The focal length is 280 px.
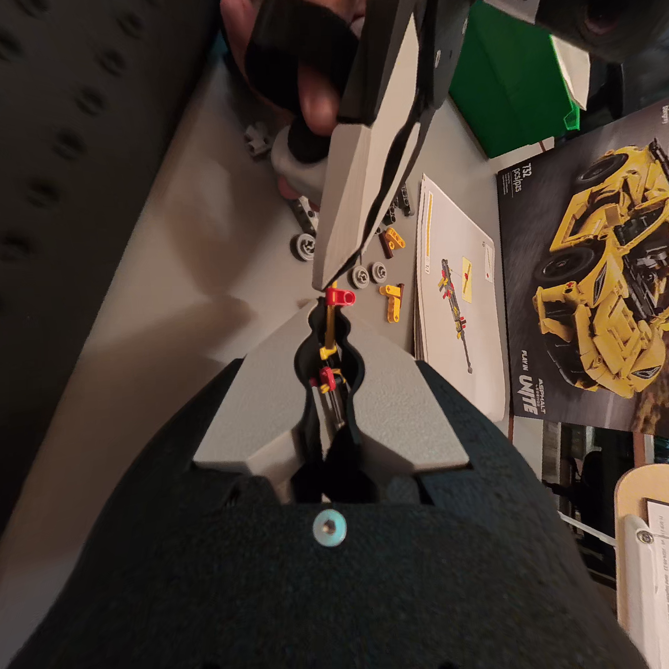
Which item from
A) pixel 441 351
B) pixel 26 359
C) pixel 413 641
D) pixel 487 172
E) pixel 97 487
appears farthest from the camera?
pixel 487 172

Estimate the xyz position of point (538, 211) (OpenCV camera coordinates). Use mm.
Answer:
(292, -177, 402)

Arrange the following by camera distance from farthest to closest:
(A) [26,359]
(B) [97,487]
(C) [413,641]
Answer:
(B) [97,487] → (A) [26,359] → (C) [413,641]

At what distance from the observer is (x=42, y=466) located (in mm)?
110

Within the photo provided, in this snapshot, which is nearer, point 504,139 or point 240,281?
point 240,281

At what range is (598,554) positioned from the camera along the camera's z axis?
1.391 meters

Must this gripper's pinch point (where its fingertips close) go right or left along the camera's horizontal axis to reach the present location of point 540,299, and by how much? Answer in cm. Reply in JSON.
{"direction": "right", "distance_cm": 29.7}

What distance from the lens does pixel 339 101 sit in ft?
0.364

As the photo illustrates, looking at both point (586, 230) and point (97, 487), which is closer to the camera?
point (97, 487)

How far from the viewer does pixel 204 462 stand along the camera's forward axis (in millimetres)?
64

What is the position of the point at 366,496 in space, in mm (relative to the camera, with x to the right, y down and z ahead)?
(23, 116, 200)

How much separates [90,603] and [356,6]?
199 mm

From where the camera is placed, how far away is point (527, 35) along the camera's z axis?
0.911ft

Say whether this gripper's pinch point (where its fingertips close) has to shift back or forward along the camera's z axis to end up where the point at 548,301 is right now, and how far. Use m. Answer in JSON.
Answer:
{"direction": "forward", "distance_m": 0.245}

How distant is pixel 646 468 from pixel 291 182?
465 mm

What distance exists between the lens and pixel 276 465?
2.62 inches

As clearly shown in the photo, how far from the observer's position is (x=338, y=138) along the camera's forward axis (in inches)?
4.17

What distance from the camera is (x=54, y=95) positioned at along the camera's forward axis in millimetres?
103

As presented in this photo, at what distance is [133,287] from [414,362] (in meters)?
0.131

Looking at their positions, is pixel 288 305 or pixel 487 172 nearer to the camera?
pixel 288 305

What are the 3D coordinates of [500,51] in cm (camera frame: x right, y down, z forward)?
(17.6, -29.9, 29.7)

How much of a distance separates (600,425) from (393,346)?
424mm

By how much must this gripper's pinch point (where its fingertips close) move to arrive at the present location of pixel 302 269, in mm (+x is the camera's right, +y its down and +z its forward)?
(-21, -30, 44)

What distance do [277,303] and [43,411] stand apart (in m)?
0.116

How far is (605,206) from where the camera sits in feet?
1.152

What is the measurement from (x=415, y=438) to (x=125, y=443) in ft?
0.426

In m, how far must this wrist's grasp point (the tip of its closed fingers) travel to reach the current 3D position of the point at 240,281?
0.059
